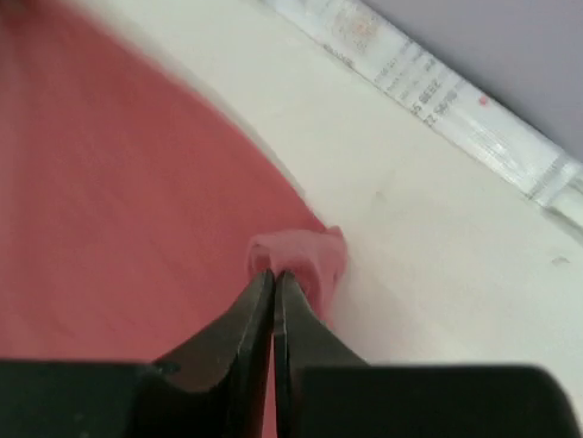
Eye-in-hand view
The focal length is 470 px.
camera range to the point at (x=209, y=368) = 75 millimeters
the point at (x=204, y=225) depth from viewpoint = 372 millimeters
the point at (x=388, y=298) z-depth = 330 millimeters
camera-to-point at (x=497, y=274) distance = 318 millimeters
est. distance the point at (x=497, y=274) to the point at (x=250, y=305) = 255 millimeters
